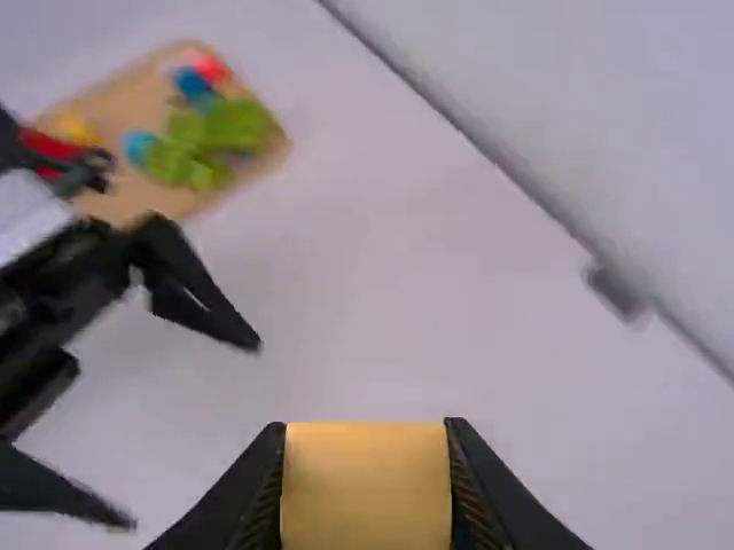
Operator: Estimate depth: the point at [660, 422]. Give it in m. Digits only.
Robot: 0.386
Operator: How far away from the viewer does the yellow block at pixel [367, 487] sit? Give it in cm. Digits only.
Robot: 8.4
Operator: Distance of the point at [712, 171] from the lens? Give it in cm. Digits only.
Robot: 32.8
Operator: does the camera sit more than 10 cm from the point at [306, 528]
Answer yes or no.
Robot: no
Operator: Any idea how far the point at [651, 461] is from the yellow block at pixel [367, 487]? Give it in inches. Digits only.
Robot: 15.5
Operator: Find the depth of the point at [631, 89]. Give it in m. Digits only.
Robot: 0.347
